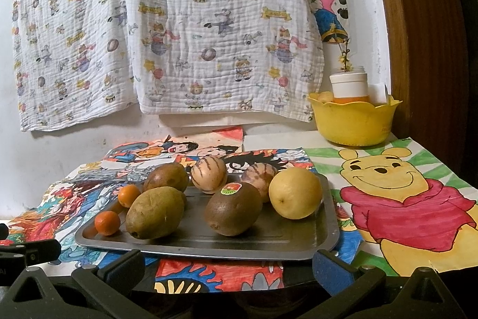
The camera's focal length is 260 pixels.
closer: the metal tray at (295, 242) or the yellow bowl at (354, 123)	the metal tray
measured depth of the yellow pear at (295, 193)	25.1 centimetres
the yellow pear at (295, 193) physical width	5.6 centimetres
